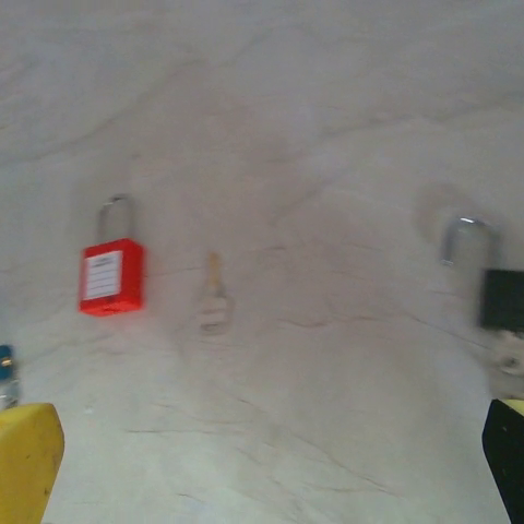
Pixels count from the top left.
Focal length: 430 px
### After turning the image 90 degrees clockwise, is the red padlock at pixel <112, 275> below or above the loose silver key at pixel <213, 300>?
(A) below
(B) above
B

### With x increasing to the right across the image, is the x-coordinate of the red padlock at pixel <112, 275> less than that of the loose silver key at pixel <213, 300>?
(A) yes
(B) no
A

